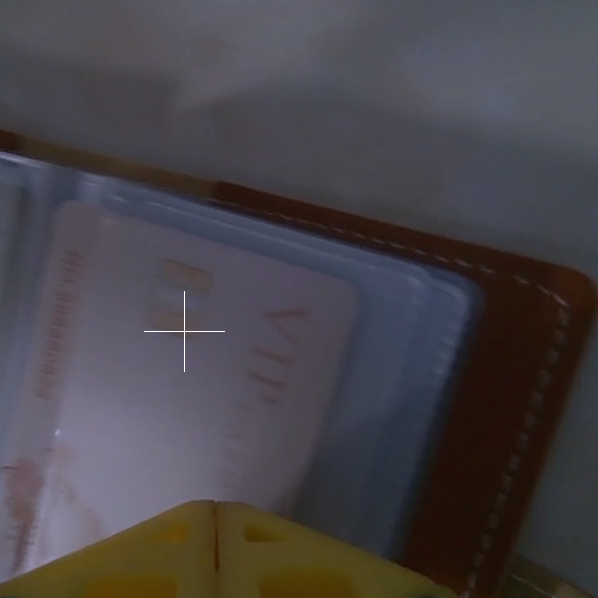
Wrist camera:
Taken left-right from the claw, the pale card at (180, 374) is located 0.005 m to the left.
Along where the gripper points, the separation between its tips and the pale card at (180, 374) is 0.014 m.
